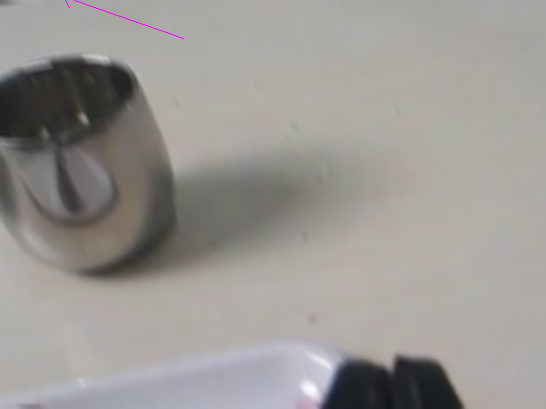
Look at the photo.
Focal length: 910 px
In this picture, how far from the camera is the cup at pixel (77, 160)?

~37.2 cm

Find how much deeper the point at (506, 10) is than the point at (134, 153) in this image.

~14.1 cm

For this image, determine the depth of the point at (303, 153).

~45.3 cm

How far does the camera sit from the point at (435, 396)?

~10.2 cm

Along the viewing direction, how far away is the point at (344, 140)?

~45.4 cm

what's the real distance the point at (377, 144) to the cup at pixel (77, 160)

~14.7 cm

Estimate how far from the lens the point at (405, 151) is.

~43.8 cm

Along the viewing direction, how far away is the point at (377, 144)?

~44.6 cm

